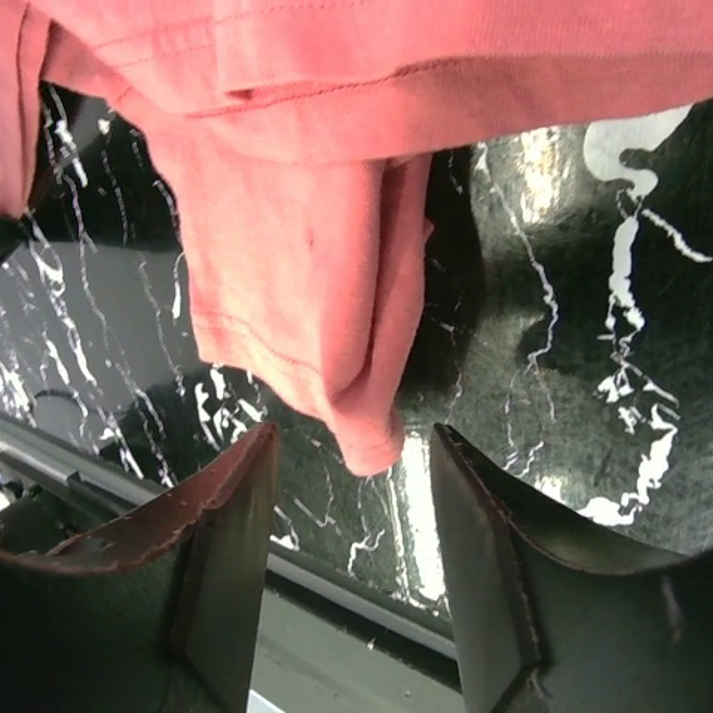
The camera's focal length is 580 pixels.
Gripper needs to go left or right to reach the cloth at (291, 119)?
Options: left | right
left

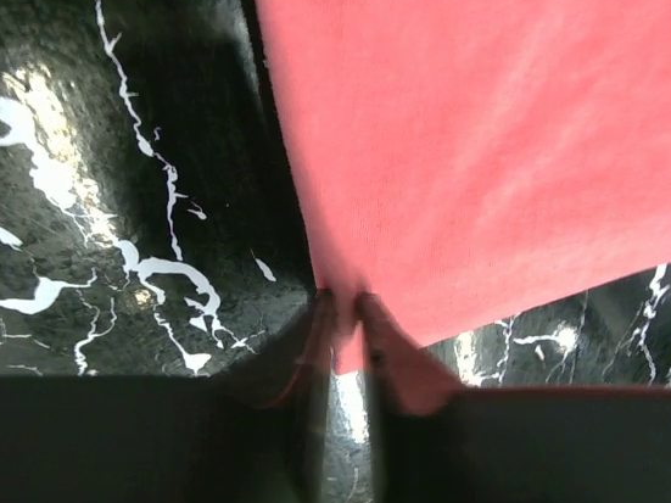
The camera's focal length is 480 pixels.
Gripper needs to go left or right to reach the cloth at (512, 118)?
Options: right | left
right

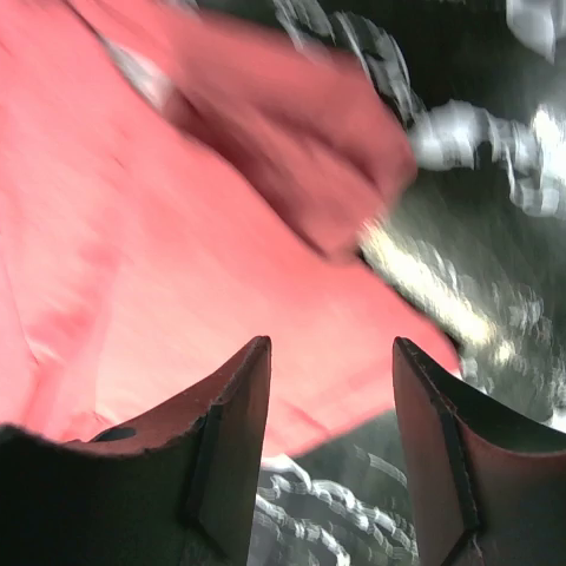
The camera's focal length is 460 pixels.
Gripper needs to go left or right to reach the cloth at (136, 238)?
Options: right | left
left

